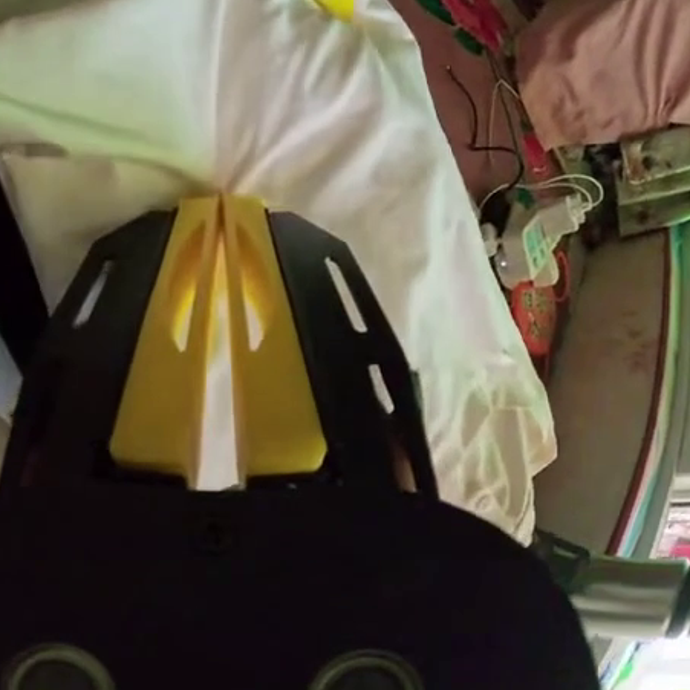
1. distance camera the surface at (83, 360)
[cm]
6.8
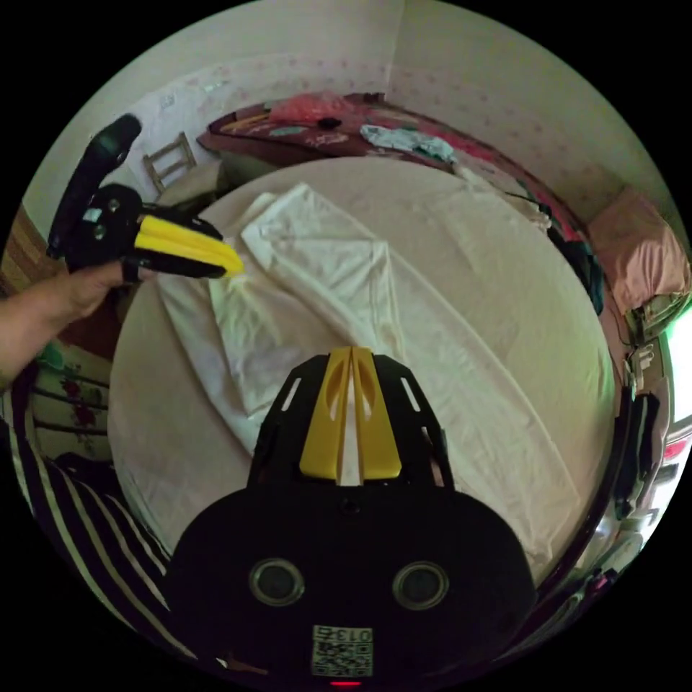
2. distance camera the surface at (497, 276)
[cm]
25.3
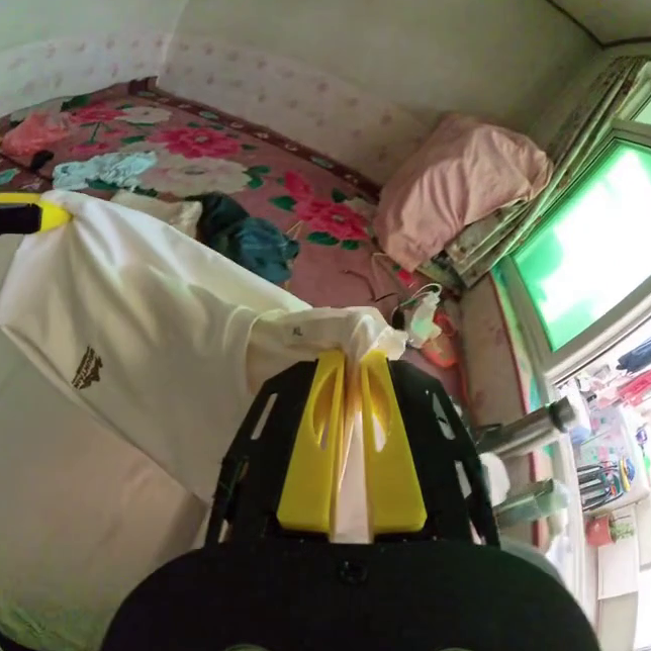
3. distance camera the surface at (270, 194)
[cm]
129.4
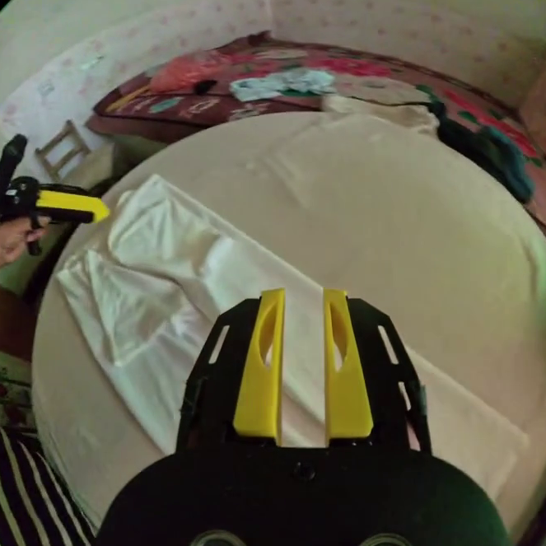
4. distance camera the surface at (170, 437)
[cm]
20.9
